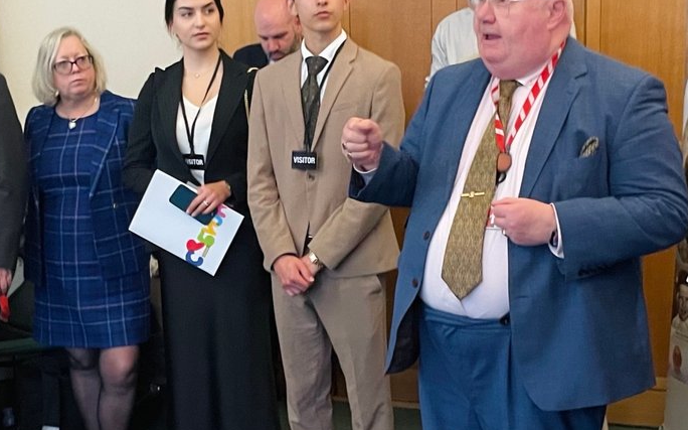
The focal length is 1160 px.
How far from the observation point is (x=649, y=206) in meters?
2.36

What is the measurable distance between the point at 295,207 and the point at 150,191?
1.77 ft

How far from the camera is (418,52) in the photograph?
5127mm

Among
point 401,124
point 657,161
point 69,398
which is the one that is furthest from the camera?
point 69,398

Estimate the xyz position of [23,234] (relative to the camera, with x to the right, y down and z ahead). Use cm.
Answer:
(-116, 7, 413)

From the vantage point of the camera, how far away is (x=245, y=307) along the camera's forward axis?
3877 mm

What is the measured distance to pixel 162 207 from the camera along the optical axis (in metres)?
3.76

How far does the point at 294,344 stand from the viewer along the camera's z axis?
357 cm

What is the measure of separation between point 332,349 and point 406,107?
156 cm

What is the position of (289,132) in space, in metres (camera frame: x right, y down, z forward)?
(-0.17, -0.25, 3.53)

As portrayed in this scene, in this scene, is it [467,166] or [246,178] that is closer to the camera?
[467,166]

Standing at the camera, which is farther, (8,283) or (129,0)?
(129,0)

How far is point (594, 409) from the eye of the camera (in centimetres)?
254

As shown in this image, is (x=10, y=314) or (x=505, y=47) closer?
(x=505, y=47)

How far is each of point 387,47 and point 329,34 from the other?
1.65 m

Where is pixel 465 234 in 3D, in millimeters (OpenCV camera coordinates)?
(259, 43, 2513)

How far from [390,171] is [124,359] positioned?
1.79 m

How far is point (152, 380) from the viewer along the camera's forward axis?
4.82 m

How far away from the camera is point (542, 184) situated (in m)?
2.45

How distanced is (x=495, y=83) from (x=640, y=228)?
48 centimetres

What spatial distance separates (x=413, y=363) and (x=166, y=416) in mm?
1616

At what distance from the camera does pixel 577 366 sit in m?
2.39

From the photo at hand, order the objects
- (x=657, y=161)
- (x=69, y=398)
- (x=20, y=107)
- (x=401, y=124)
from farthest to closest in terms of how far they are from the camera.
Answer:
(x=20, y=107)
(x=69, y=398)
(x=401, y=124)
(x=657, y=161)
